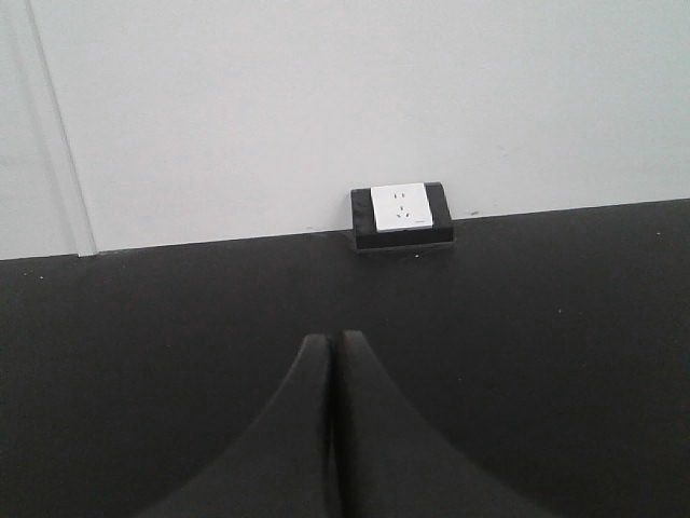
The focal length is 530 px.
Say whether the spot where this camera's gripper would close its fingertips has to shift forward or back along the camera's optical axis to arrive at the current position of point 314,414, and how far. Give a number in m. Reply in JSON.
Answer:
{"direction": "back", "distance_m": 0.038}

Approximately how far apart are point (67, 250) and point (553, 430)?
0.76 meters

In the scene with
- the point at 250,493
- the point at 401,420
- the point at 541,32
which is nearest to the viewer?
the point at 250,493

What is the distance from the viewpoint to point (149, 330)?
62.1 cm

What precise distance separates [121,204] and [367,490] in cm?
84.5

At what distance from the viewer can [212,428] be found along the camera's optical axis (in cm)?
45.8

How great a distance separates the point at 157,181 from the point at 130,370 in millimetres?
363

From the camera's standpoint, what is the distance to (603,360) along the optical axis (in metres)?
0.50

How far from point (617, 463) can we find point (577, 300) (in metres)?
0.25

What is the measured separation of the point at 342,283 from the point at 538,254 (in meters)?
0.27

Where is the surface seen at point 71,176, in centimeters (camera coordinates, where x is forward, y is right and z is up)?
(81.1, -39.7, 8.9)

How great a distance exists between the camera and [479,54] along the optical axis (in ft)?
2.54

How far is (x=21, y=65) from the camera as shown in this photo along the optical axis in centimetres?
74.6

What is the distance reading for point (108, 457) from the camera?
437 mm

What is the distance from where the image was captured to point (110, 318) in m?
0.65

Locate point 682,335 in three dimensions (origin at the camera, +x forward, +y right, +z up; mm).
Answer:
(525, 346, -99)

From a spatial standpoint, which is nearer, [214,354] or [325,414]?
[325,414]

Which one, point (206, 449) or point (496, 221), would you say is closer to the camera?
point (206, 449)

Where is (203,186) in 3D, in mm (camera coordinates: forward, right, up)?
(834, -203, 77)

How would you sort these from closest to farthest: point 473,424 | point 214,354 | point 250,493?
point 250,493, point 473,424, point 214,354

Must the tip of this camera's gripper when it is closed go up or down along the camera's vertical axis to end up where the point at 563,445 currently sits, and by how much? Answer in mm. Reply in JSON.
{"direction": "down", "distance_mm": 131}

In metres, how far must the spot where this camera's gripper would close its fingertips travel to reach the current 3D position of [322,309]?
0.52

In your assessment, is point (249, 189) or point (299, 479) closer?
point (299, 479)

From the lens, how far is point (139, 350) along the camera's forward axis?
58.2cm

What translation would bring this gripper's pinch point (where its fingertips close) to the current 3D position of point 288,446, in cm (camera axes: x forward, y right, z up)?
(-4.8, -0.6, 0.1)

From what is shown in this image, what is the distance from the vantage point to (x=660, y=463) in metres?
0.38

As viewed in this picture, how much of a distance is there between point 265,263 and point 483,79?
0.42m
